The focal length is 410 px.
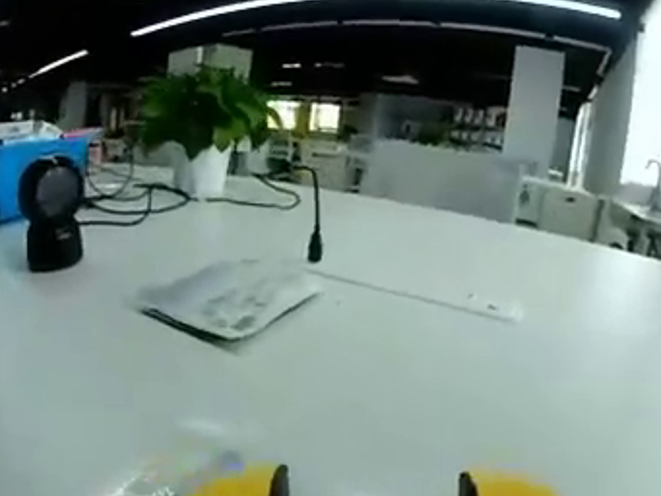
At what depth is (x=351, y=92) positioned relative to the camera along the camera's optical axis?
17.552 ft

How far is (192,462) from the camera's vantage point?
195 mm

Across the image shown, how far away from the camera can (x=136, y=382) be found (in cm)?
25.8

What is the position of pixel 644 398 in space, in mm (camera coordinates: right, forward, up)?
(257, 251, -123)

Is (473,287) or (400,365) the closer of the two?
(400,365)

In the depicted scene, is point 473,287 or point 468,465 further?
point 473,287

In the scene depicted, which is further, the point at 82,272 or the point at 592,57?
the point at 592,57

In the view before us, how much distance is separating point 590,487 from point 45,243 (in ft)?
1.901

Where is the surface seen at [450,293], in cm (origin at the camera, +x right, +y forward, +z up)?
(13.8, 45.9, -5.2)

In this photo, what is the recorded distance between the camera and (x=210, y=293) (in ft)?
1.256

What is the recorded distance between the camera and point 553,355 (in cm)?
32.5

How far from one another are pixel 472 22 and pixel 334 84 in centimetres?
203.3

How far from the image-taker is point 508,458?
0.205 m

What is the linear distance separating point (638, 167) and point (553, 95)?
2.212m

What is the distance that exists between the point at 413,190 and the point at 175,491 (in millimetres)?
1037

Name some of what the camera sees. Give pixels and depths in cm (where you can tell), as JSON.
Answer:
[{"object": "silvery flat packet", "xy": [229, 297], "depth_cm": 37.7}, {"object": "potted plant", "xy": [204, 107], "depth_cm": 84.3}, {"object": "black stand scanner", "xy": [49, 210], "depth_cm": 41.5}, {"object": "thin black stalk", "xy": [314, 214]}, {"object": "white table", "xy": [601, 378], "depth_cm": 28.3}]

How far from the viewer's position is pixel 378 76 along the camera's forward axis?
5.235m

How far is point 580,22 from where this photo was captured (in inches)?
135.31
